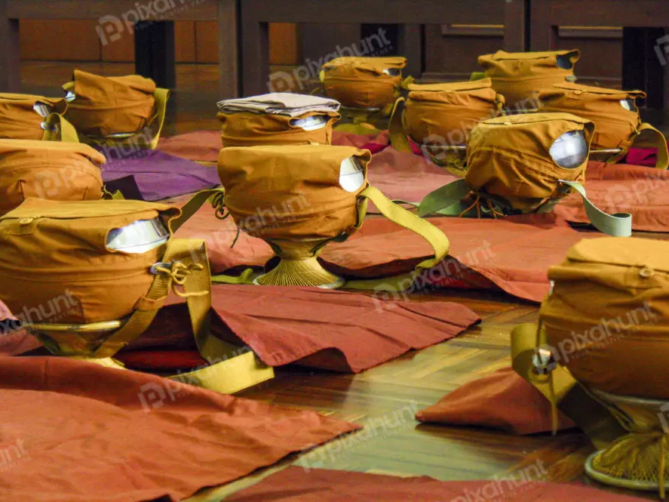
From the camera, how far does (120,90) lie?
4820 millimetres

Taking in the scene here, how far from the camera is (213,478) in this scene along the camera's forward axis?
174cm

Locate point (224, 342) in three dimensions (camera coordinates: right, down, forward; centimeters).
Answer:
(-21, 17, 228)

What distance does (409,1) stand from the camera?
6.03 m

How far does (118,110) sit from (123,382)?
2.91 metres

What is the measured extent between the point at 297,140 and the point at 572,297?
2.06m

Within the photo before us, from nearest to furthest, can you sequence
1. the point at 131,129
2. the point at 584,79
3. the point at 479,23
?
the point at 131,129, the point at 479,23, the point at 584,79

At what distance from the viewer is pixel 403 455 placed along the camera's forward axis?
1.84 m

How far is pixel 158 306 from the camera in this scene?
2180 millimetres

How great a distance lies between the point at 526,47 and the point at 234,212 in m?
3.21

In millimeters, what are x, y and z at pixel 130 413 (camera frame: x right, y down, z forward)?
(-331, 263, 1977)

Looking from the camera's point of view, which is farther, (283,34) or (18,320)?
(283,34)

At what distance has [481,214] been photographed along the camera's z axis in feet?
11.7

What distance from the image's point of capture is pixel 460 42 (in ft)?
30.0

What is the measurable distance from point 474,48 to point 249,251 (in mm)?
6237

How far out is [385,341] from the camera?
241 centimetres

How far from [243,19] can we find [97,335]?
14.5 ft

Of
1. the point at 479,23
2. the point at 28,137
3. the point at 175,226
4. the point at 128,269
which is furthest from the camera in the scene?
the point at 479,23

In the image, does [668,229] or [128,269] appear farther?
[668,229]

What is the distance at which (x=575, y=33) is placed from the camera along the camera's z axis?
872 centimetres

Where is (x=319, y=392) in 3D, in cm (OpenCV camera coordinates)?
(-3, 25, 217)

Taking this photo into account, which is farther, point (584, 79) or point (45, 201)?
point (584, 79)

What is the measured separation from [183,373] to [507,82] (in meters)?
2.91
